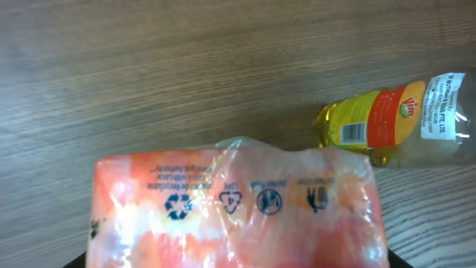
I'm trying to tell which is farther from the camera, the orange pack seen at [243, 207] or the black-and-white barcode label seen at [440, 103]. The black-and-white barcode label.
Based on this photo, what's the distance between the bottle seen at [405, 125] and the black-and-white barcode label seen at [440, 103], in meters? About 0.022 meters.
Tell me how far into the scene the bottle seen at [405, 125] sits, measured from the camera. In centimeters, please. About 14.3 centimeters.
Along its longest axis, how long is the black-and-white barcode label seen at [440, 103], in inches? About 1.4 inches.
